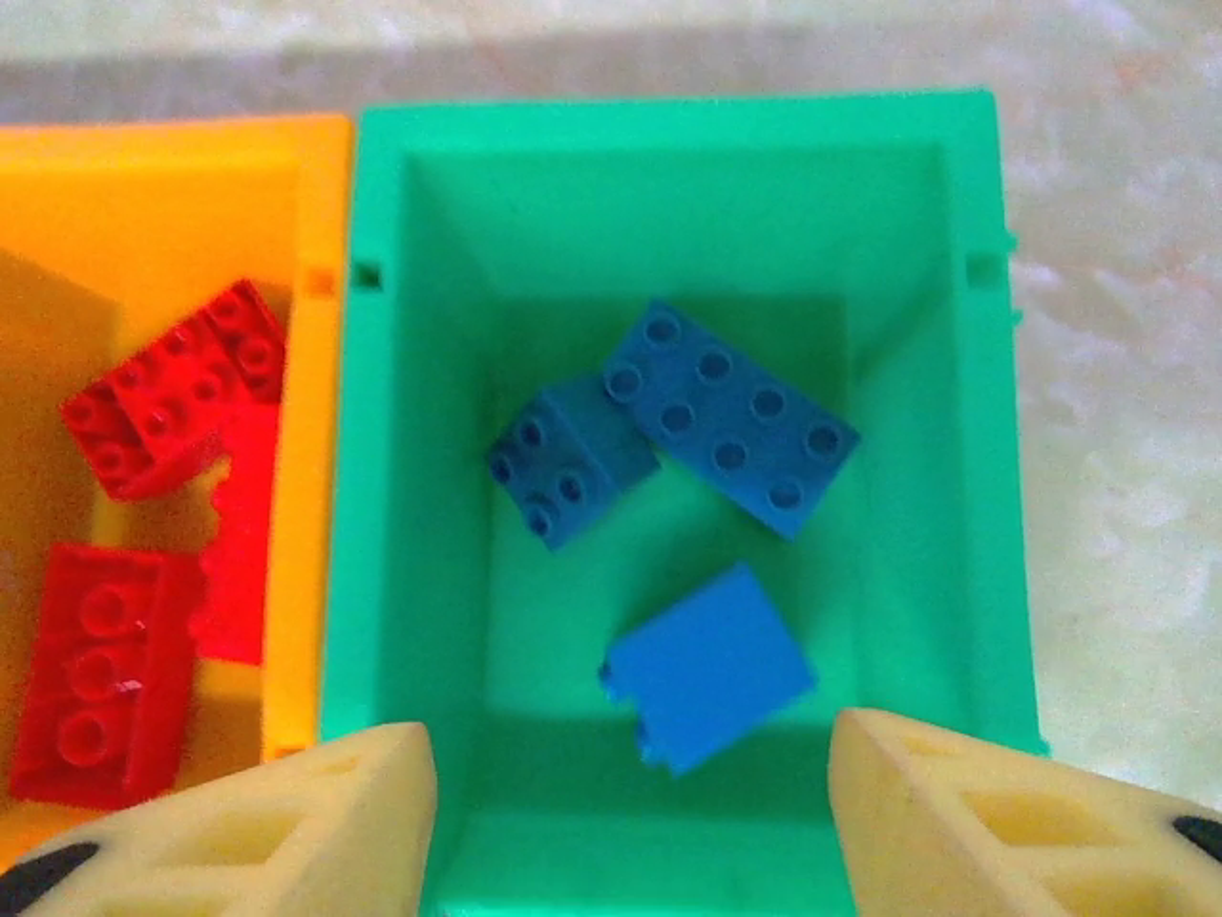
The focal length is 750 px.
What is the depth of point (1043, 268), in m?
0.206
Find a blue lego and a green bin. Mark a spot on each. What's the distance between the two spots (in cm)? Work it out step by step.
Blue lego: pixel (711, 665), depth ≈ 16.7 cm
Green bin: pixel (669, 153), depth ≈ 14.0 cm
Difference across the image ≈ 10.5 cm
Depth difference = 16.7 − 14.0 = 2.7 cm
Straight-line distance = √(difference across the image² + depth difference²) = √(10.5² + 2.7²) = 10.8 cm
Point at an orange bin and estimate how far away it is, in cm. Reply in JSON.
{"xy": [172, 191], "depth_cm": 15.7}
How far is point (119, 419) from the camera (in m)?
0.201
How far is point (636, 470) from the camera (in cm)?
17.9
